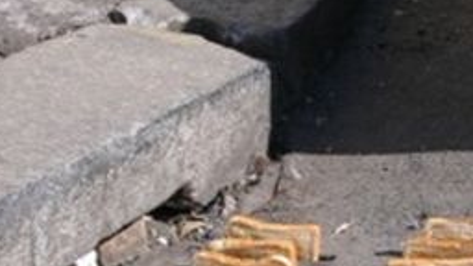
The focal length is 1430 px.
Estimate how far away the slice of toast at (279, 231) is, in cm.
252.1
